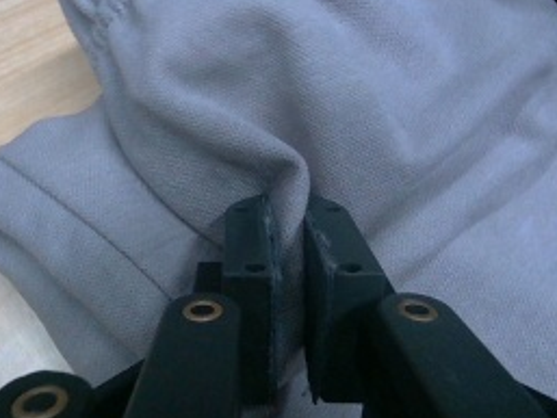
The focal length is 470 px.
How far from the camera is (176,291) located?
0.292 feet

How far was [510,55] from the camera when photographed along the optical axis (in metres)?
0.121

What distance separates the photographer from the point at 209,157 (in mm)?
96

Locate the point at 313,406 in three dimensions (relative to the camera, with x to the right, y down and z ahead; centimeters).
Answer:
(0.6, 3.6, 8.5)

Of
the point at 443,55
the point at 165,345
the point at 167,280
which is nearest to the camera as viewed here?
the point at 165,345

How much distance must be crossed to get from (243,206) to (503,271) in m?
0.057

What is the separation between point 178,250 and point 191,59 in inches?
1.52

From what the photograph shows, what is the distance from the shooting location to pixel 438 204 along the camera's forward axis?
106mm

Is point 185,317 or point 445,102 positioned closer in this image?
point 185,317

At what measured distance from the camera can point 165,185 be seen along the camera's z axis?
0.315 ft

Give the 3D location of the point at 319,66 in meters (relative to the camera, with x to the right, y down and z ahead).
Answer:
(0.008, -0.028, 0.094)

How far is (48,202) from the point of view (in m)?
0.093

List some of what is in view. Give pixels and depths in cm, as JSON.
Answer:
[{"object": "grey cloth", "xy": [213, 94], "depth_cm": 9.6}]

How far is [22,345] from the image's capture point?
9.8 cm

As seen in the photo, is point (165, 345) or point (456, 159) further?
point (456, 159)

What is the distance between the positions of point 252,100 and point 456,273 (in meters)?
0.056

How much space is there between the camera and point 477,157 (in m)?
0.112

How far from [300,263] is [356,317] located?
0.79 inches
